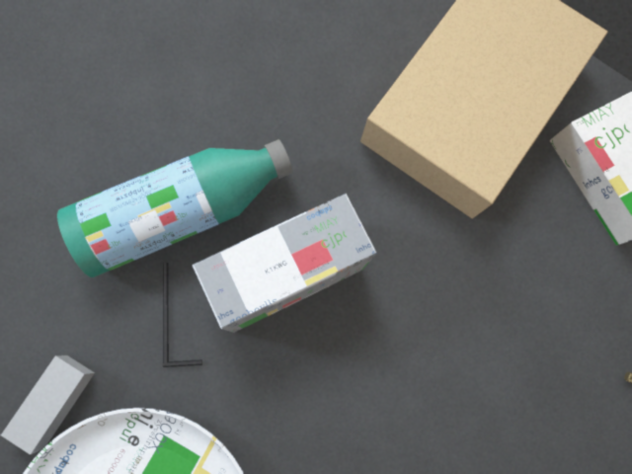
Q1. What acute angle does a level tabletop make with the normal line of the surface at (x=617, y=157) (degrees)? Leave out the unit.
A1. 90

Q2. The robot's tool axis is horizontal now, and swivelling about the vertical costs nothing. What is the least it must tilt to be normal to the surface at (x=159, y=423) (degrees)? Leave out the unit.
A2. 62

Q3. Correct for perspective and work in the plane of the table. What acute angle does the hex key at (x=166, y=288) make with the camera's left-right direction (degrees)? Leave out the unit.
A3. 87

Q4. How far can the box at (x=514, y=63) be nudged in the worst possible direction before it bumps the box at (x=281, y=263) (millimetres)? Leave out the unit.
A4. 71

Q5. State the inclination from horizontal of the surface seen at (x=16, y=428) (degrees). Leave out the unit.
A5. 0

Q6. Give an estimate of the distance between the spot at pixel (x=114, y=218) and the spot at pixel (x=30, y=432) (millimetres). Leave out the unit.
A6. 173

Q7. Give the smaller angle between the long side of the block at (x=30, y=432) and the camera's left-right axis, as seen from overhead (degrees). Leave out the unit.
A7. 59

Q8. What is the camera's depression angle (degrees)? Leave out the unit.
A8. 78

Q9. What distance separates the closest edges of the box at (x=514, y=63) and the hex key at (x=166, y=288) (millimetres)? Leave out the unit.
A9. 199

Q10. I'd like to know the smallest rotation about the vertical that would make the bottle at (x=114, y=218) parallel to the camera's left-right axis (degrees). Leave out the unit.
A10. 25

